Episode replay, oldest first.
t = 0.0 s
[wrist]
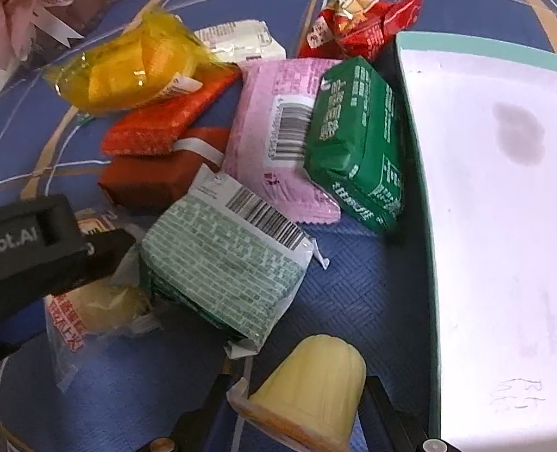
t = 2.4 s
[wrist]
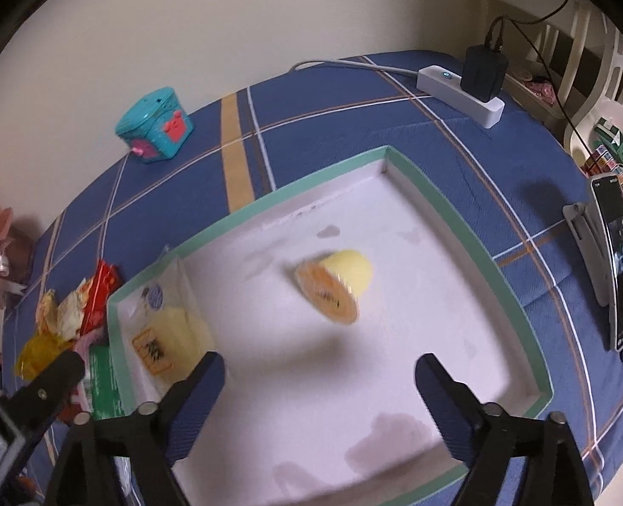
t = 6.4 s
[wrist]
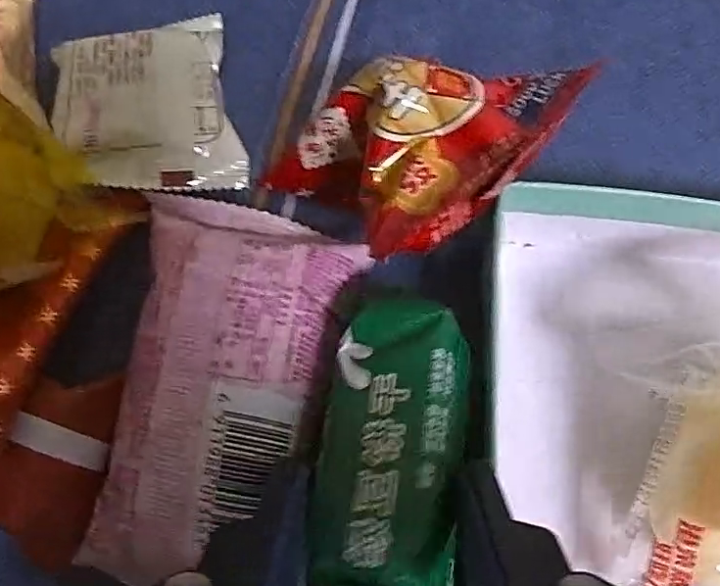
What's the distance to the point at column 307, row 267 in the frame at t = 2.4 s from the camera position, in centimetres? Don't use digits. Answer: sixteen centimetres
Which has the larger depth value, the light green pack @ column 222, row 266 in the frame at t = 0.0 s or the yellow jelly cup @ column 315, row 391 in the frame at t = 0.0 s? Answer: the light green pack
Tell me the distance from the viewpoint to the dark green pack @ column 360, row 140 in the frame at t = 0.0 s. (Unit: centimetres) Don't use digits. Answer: twelve centimetres
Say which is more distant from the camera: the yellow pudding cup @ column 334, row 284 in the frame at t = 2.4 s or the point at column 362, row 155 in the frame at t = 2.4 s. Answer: the point at column 362, row 155 in the frame at t = 2.4 s
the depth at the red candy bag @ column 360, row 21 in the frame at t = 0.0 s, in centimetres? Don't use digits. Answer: fifteen centimetres
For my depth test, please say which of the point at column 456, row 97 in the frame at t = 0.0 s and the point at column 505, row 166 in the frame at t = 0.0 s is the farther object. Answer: the point at column 456, row 97 in the frame at t = 0.0 s
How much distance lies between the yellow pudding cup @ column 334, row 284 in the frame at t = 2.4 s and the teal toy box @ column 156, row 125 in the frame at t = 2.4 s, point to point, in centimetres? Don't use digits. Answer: thirty centimetres
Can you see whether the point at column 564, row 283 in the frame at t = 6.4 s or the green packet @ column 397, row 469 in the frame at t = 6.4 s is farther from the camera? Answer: the point at column 564, row 283 in the frame at t = 6.4 s
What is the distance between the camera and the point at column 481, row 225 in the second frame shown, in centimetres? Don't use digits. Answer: eighteen centimetres
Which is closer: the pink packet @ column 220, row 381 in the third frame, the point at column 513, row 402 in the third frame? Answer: the pink packet @ column 220, row 381 in the third frame
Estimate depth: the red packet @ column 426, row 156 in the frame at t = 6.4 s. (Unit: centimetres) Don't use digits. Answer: thirteen centimetres
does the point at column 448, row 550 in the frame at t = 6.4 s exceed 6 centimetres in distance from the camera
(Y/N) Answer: Y
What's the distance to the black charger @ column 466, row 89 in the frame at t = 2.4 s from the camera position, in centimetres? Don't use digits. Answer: twenty-two centimetres
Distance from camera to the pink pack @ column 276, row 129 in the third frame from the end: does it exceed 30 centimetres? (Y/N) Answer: N
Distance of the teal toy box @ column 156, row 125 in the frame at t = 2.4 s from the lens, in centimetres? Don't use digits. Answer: twenty-six centimetres
